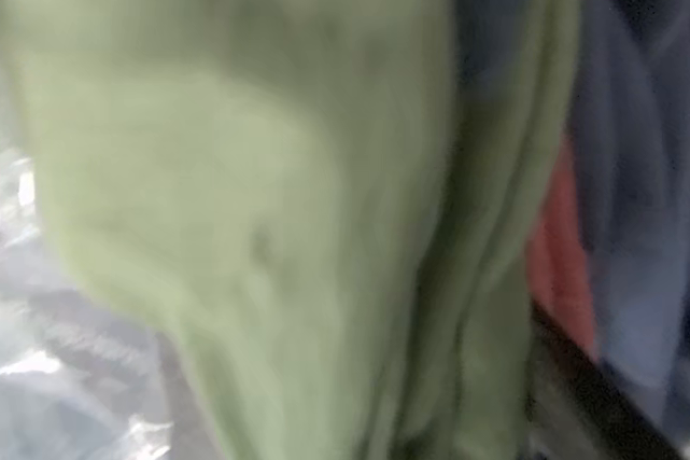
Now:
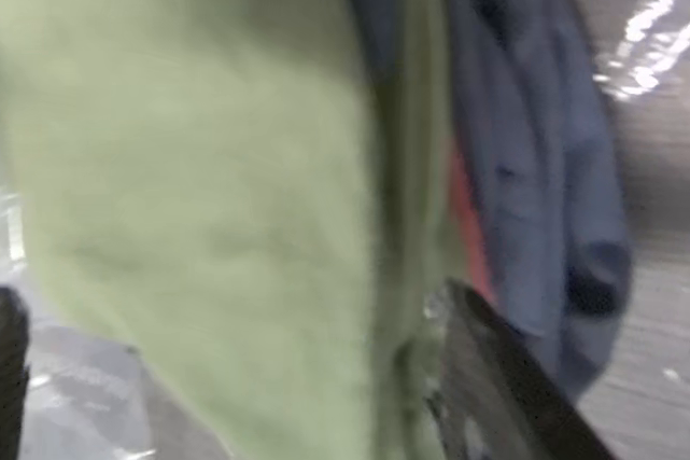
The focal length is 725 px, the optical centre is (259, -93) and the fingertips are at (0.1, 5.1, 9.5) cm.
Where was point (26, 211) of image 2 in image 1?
[41, 179]
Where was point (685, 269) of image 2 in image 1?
out of view
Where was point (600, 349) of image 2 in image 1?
out of view
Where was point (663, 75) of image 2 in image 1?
out of view
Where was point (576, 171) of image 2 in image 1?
out of view
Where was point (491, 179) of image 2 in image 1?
[607, 196]
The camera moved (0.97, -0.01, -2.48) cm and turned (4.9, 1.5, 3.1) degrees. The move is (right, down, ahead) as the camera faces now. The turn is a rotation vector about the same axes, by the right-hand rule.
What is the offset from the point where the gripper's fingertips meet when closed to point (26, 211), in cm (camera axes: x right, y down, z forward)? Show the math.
Same point in image 1: (41, 179)
Lens distortion: small, but non-square pixels can throw off triangulation
Depth by eye ≈ 15.8 cm
Right of the camera ≈ -5.1 cm
Down from the camera ≈ 6.2 cm
From the fingertips = (right, down, depth) − fingertips = (-5.1, 6.2, 15.8) − (0.1, 5.1, 9.5) = (-5.2, 1.1, 6.3) cm
Would closing now pinch that exact spot? no
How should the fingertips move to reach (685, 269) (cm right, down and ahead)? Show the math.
Same point in image 1: out of view, so can't triangulate
Depth by eye ≈ 13.7 cm
Right of the camera ≈ 8.1 cm
Down from the camera ≈ 6.4 cm
From the fingertips = (right, down, depth) − fingertips = (8.1, 6.4, 13.7) − (0.1, 5.1, 9.5) = (8.0, 1.3, 4.2) cm
Would closing now pinch that exact spot? no
